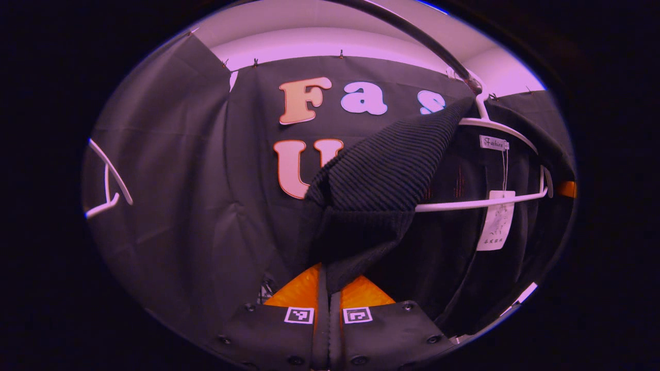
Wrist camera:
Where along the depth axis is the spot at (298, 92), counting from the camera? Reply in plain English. I'd estimate 71.8 centimeters.
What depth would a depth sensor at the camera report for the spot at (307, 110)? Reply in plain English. 72.5 centimeters, roughly.
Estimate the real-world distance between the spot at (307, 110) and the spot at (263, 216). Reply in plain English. I get 66.1 centimeters.
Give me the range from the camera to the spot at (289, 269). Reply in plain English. Roughly 87.6 centimeters from the viewpoint.
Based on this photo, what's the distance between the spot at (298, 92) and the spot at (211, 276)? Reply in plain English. About 113.9 centimeters.
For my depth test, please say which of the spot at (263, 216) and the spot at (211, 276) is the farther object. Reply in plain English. Looks like the spot at (263, 216).
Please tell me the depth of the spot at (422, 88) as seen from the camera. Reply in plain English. It's roughly 65.4 centimeters from the lens.
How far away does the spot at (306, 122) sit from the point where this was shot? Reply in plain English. 73.3 centimeters from the camera.
